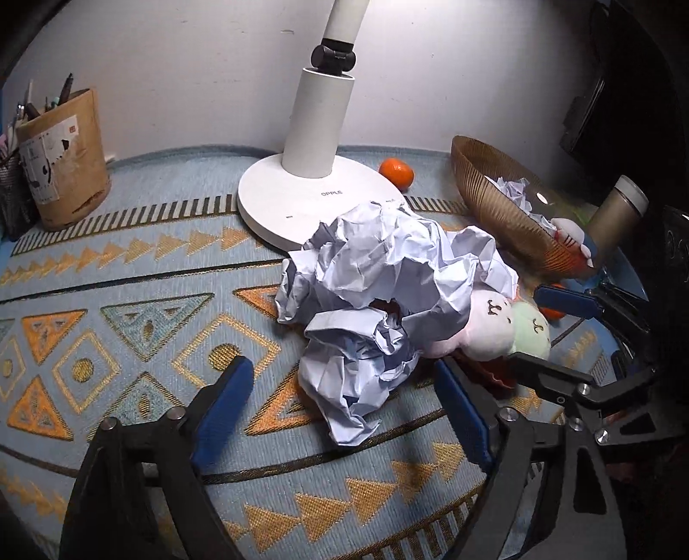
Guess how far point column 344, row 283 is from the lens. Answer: roughly 117 mm
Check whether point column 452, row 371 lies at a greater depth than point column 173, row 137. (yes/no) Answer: no
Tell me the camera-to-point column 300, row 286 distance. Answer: roughly 133 mm
